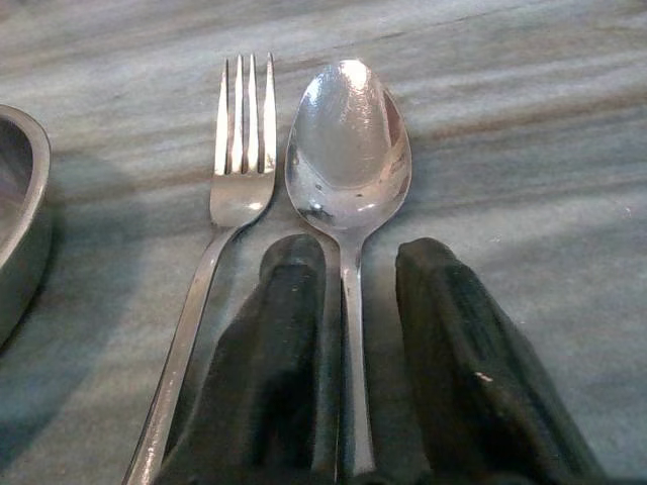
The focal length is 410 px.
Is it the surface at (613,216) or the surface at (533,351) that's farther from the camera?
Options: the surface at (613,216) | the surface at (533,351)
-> the surface at (613,216)
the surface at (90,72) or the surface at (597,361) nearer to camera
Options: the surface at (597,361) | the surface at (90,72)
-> the surface at (597,361)
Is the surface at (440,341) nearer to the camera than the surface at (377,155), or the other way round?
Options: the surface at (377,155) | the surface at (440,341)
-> the surface at (440,341)
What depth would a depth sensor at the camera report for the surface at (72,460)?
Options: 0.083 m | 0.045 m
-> 0.083 m
